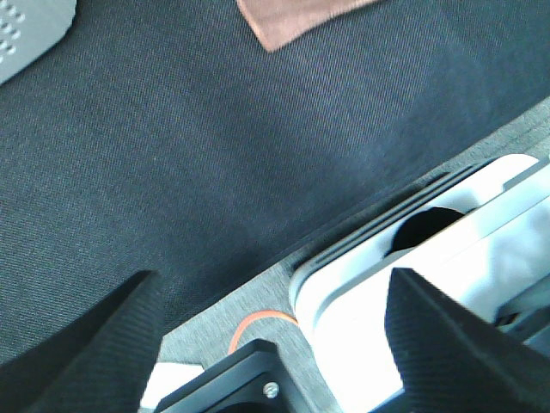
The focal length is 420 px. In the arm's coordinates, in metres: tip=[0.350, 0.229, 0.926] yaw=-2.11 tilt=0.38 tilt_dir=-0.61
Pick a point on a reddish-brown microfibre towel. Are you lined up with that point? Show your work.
Reddish-brown microfibre towel: at (278, 21)
Going straight down, the gripper lands at: (259, 234)
Error right in the image ≈ 0.011 m
Error up in the image ≈ 0.159 m
Image right, in the arm's axes = (cos(yaw), sin(yaw)) = (cos(-2.11), sin(-2.11)) = (-0.513, -0.858)
Image up, in the arm's axes = (-sin(yaw), cos(yaw)) = (0.858, -0.513)
Move = error right × image right + error up × image up = 0.011 × (-0.513, -0.858) + 0.159 × (0.858, -0.513) = (0.131, -0.091) m
New position = tip + move = (0.350, 0.229) + (0.131, -0.091) = (0.481, 0.138) m
Length of the move = √(0.131² + (-0.091)²) = 0.160 m
Lined up (within 0.02 m)? 0.160 ≥ 0.02, so no
